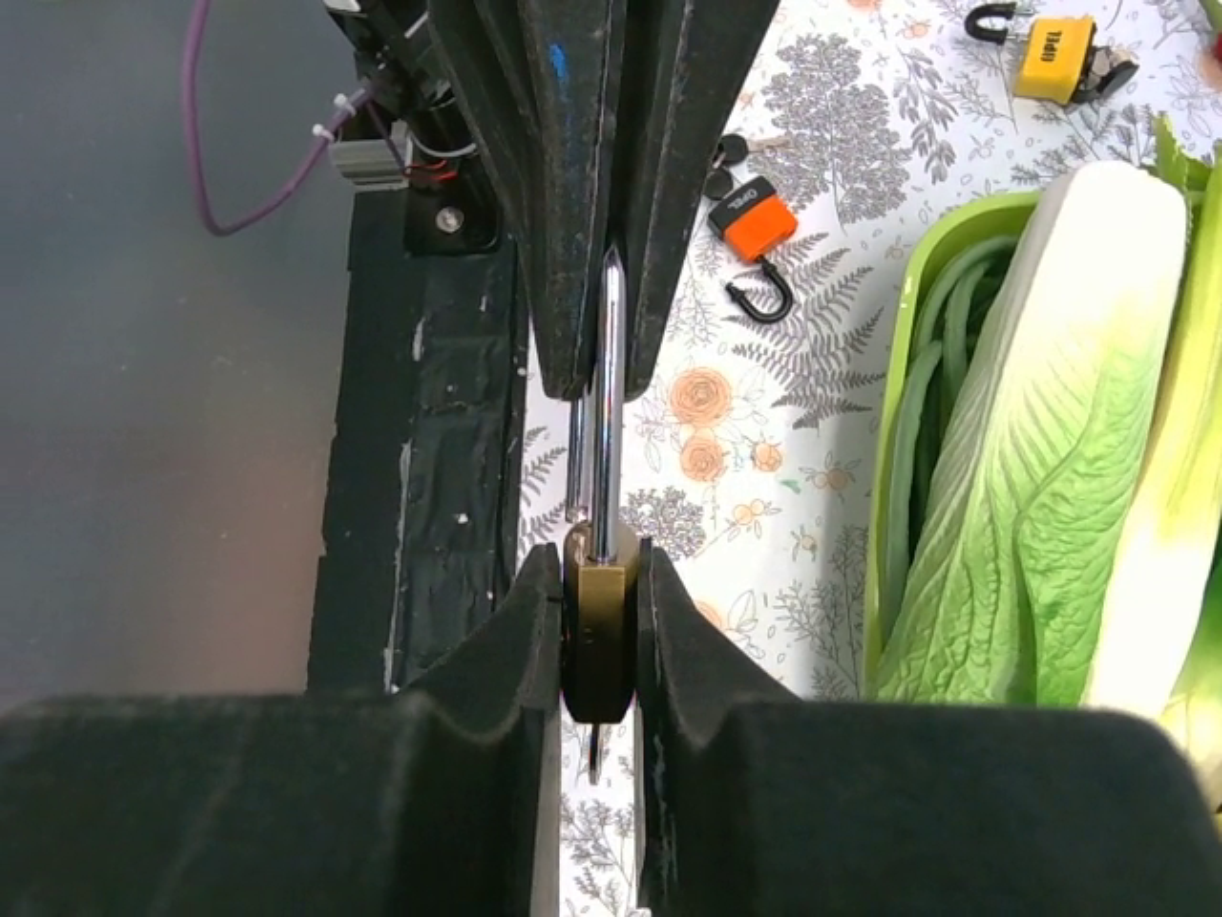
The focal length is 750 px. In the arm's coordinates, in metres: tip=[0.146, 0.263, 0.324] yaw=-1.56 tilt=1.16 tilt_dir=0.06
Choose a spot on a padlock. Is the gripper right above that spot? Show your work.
Padlock: at (753, 220)
Going straight down, the gripper lands at: (604, 563)
Error right in the image ~ 0.059 m
Error up in the image ~ 0.260 m
Image right, in the arm's axes = (cos(yaw), sin(yaw)) = (cos(-1.56), sin(-1.56)) = (0.011, -1.000)
Image up, in the arm's axes = (-sin(yaw), cos(yaw)) = (1.000, 0.011)
Move = error right * image right + error up * image up = 0.059 * (0.011, -1.000) + 0.260 * (1.000, 0.011) = (0.261, -0.056) m
Goal = tip + move = (0.146, 0.263) + (0.261, -0.056) = (0.407, 0.207) m
Length of the move = sqrt(0.261**2 + (-0.056)**2) = 0.267 m
Lined up (within 0.02 m)? 0.267 >= 0.02, so no
